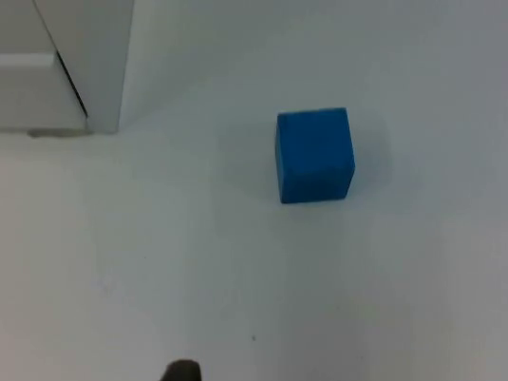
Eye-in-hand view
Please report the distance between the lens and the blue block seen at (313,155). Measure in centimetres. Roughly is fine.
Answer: 40 centimetres
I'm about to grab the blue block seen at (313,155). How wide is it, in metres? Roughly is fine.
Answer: 0.05 metres
